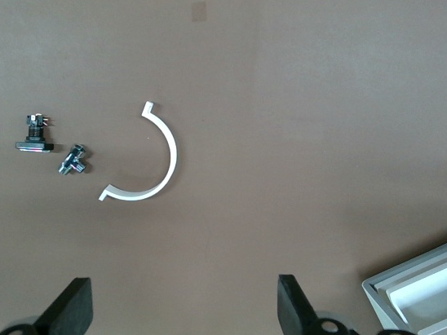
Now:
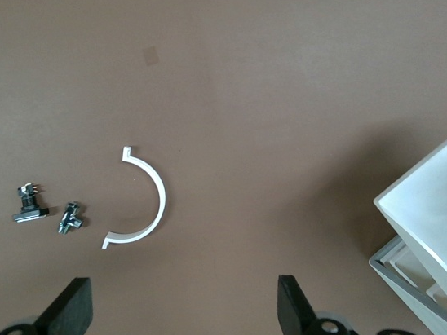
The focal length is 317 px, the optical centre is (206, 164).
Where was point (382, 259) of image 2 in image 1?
[377, 285]
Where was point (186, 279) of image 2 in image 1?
[174, 252]
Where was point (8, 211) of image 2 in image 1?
[12, 136]
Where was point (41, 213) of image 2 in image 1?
[45, 148]
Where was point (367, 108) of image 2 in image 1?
[410, 128]
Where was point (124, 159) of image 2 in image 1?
[143, 114]
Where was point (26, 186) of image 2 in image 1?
[36, 115]
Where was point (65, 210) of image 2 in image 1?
[70, 151]
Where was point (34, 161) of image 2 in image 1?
[50, 92]
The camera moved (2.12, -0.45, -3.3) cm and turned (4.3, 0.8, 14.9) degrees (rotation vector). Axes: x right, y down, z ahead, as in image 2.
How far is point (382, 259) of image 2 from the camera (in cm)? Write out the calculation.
In image 1: (377, 285)
Lens distortion: small
With the camera's turn undone = (377, 285) rotated by (-4.3, -0.8, -14.9) degrees = (405, 263)
Disparity in x = 405 - 382 = 23 px
Pixels from centre = 405 - 206 = 199 px
Depth = (focal length * move right - pixels from centre * move ahead) / disparity = (317 * 2.12 - 199 * (-3.3)) / 23 = (672.04 - (-656.7)) / 23 = 1328.74 / 23 = 57.8 cm
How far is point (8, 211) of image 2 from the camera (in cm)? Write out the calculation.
In image 1: (12, 136)
Lens distortion: small
With the camera's turn undone = (12, 136) rotated by (-4.3, -0.8, -14.9) degrees = (8, 211)
Disparity in x = 8 - 8 = 0 px, too small to triangulate
Depth: about 58.2 cm
